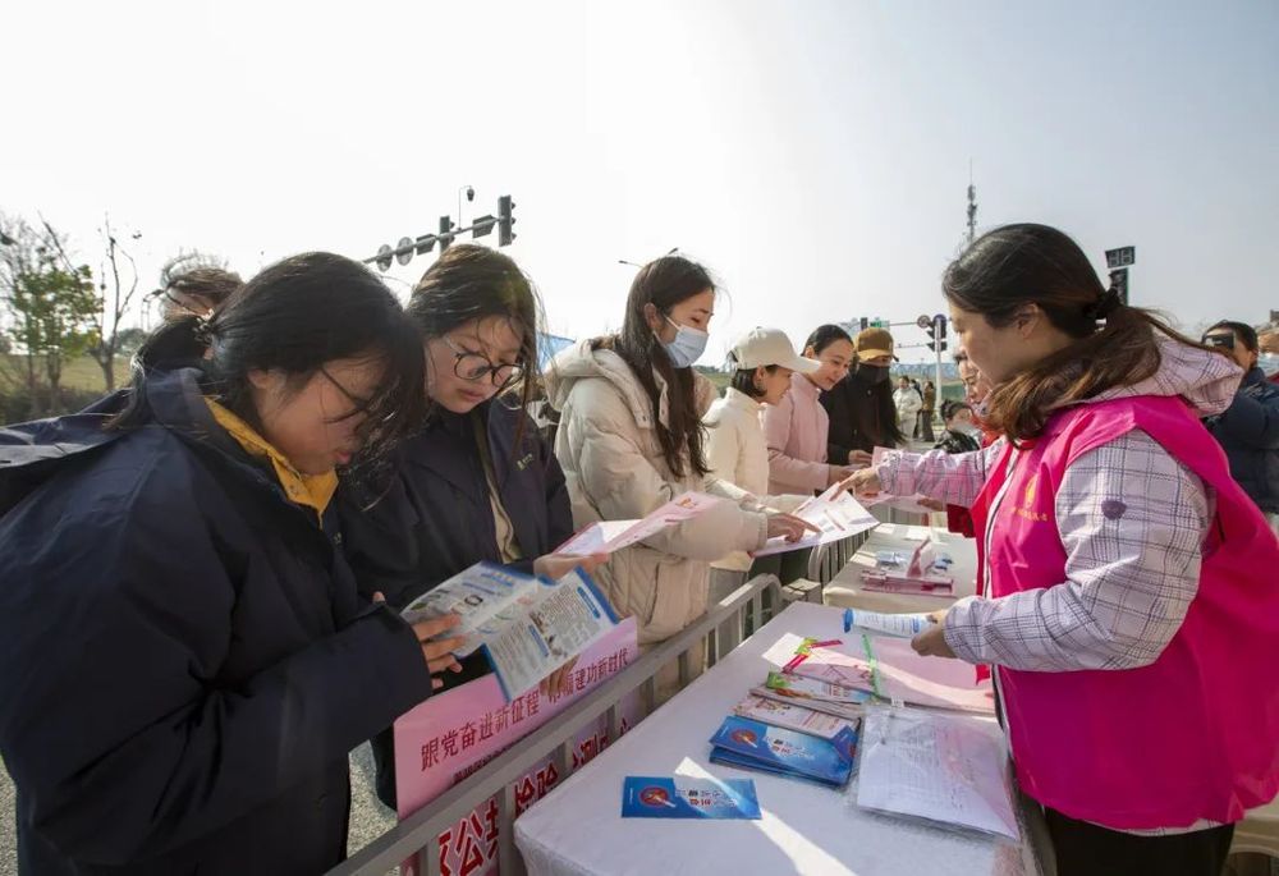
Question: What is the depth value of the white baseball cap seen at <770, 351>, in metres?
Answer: roughly 2.556 metres

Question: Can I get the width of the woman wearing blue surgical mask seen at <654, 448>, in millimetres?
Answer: roughly 517 millimetres

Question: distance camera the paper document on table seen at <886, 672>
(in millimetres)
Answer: roughly 1550 millimetres

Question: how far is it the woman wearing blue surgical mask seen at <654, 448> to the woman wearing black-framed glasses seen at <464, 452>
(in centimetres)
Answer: roughly 50.5 centimetres

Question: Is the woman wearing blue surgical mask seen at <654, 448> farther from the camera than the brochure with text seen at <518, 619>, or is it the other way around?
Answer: the woman wearing blue surgical mask

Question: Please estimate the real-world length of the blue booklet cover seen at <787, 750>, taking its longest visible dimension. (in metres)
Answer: roughly 0.215 metres

